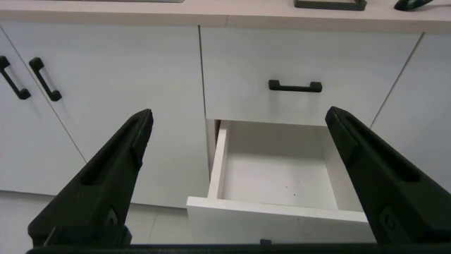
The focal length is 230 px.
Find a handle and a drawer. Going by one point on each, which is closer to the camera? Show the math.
Handle: pixel (36, 64), depth: about 47.4 cm
Drawer: pixel (353, 61), depth: about 41.6 cm
Depths: 41.6 < 47.4
Closer: drawer
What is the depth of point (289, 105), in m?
0.490
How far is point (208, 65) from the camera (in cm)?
44.5
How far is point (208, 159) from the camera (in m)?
0.625
